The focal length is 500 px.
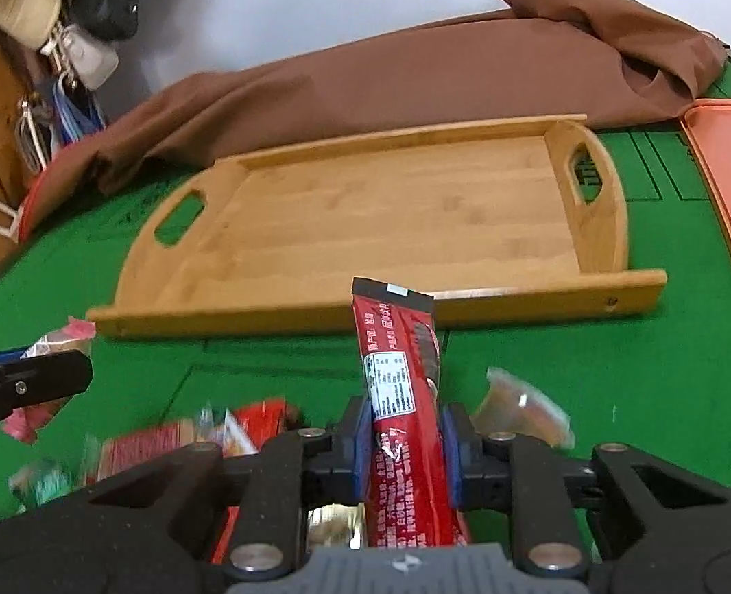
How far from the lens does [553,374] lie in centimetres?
24.1

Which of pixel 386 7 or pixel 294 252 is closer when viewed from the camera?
pixel 294 252

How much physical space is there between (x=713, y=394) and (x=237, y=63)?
3.736 ft

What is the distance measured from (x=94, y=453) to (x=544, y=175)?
0.37 metres

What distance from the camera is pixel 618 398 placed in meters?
0.22

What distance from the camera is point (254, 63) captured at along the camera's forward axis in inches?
41.57

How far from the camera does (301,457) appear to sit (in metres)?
0.09

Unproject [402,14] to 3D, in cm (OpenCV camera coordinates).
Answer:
(6.4, -55.9, 90.6)

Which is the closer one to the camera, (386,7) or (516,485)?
(516,485)

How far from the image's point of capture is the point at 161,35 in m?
1.06

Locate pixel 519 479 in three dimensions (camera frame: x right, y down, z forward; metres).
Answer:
(0.025, 0.031, 0.079)

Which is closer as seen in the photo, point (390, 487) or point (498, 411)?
point (390, 487)

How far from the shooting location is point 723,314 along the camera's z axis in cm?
23.7

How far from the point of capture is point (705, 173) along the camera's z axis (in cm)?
33.1

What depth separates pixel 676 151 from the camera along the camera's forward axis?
1.272ft

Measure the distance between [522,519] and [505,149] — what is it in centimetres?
40.8

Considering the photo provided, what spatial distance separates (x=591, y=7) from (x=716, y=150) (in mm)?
277

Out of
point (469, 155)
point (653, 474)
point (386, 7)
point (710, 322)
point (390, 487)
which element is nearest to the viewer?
point (653, 474)

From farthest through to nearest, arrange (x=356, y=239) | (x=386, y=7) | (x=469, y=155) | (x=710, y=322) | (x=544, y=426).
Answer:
(x=386, y=7), (x=469, y=155), (x=356, y=239), (x=710, y=322), (x=544, y=426)

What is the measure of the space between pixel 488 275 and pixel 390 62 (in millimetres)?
340

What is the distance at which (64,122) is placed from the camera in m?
0.85

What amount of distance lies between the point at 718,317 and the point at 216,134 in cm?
53.4

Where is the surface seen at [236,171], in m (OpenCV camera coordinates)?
(-0.134, -0.127, 0.503)
